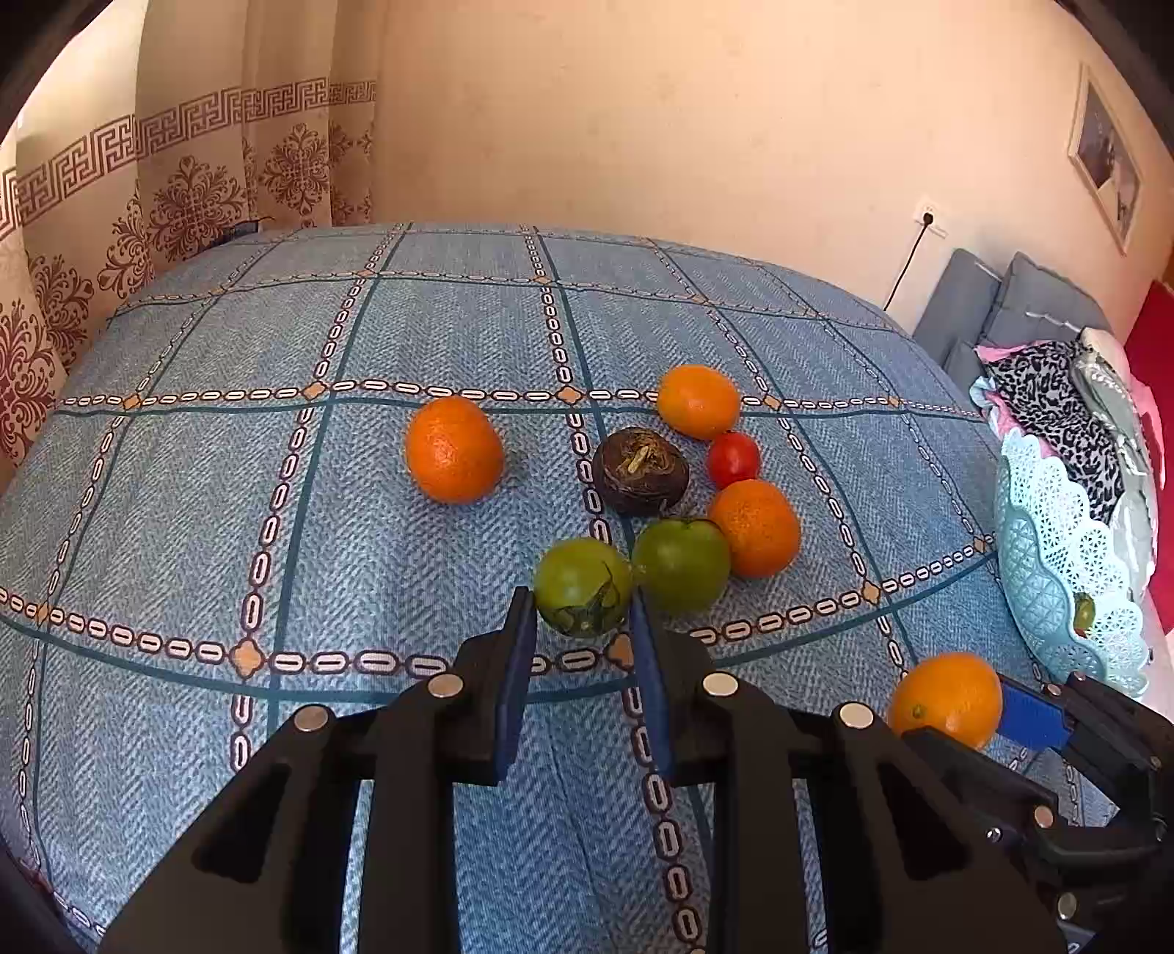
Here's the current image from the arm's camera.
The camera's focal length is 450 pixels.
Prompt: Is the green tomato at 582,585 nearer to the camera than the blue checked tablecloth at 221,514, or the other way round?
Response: green tomato

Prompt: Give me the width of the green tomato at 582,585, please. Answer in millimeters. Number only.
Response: 26

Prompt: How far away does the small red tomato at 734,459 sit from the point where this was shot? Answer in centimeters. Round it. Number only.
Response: 19

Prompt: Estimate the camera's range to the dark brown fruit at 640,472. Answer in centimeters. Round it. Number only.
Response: 17

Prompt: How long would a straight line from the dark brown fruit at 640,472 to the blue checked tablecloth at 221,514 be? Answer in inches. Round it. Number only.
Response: 7

